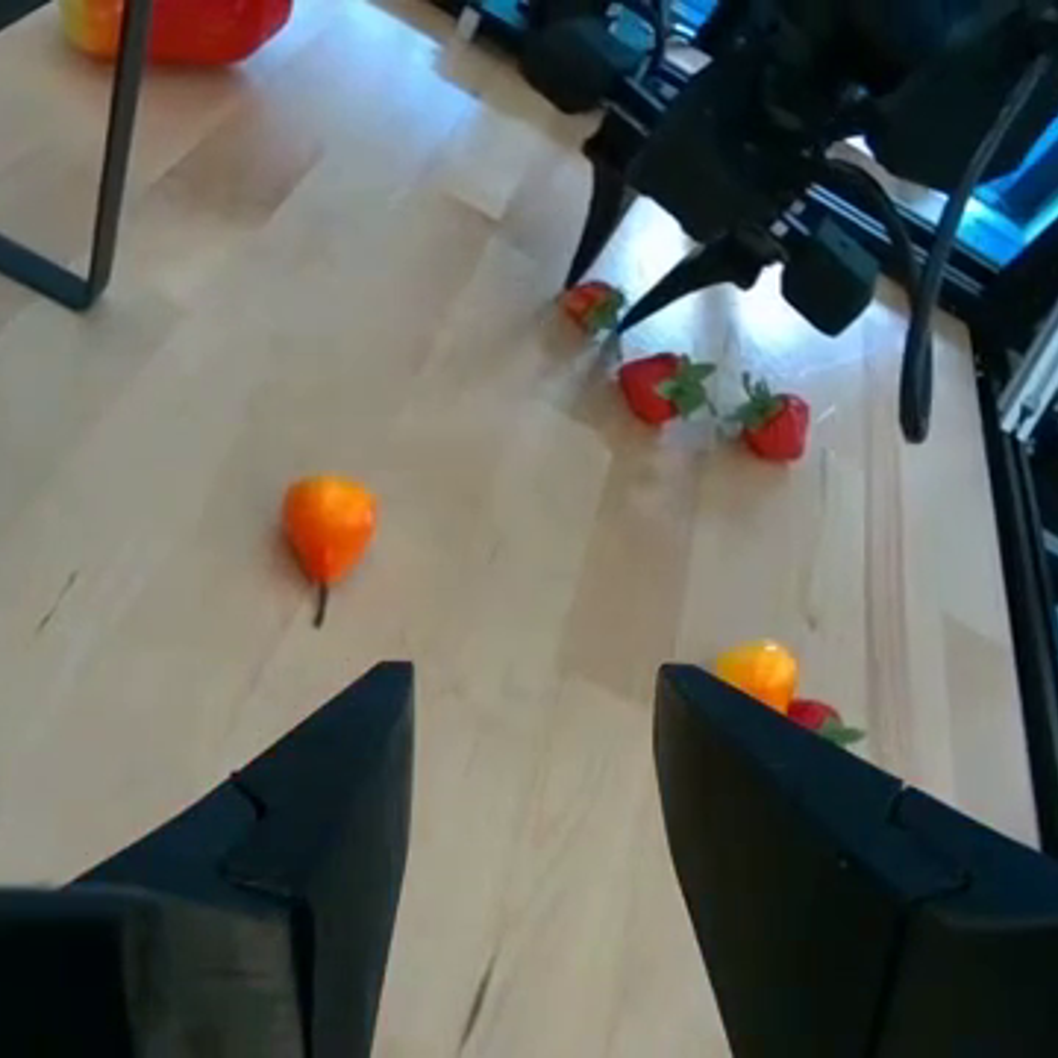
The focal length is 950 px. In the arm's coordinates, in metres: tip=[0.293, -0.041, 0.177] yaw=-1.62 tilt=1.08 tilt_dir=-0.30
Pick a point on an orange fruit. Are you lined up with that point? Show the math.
Orange fruit: pixel (327, 527)
Where the gripper would land if lowered vertically: (180, 1031)
Error right in the image ≈ 0.018 m
Error up in the image ≈ 0.150 m
Image right, in the arm's axes = (cos(yaw), sin(yaw)) = (cos(-1.62), sin(-1.62)) = (-0.049, -0.999)
Image up, in the arm's axes = (-sin(yaw), cos(yaw)) = (0.999, -0.049)
Move = error right · image right + error up · image up = 0.018 · (-0.049, -0.999) + 0.150 · (0.999, -0.049) = (0.149, -0.025) m
New position = tip + move = (0.293, -0.041) + (0.149, -0.025) = (0.442, -0.066) m
Length of the move = √(0.149² + (-0.025)²) = 0.151 m
Lined up (within 0.02 m)? 0.151 ≥ 0.02, so no
